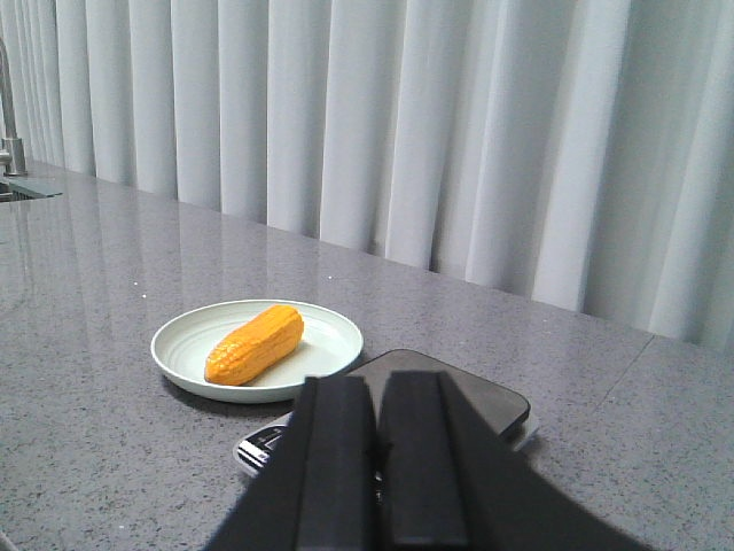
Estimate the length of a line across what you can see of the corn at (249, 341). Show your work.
True size: about 4.6 cm
Edge pixels: (239, 327), (267, 368)
Size in pixels = sqrt((267 - 239)^2 + (368 - 327)^2) = 50 px
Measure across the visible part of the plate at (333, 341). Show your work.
True size: about 19.3 cm
Edge pixels: (151, 351), (359, 351)
Size in pixels = 359 - 151 = 208 px
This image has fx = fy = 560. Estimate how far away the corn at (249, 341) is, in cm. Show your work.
Distance = focal length * true size / size in pixels = 560 * 4.6 / 50 = 51.5 cm
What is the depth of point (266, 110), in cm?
102.4
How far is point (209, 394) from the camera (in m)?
0.469
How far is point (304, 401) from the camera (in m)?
0.098
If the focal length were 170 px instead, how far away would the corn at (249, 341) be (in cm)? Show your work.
Distance = focal length * true size / size in pixels = 170 * 4.6 / 50 = 15.6 cm
